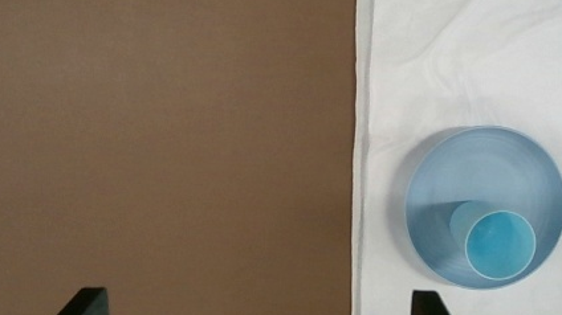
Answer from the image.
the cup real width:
7.9 cm
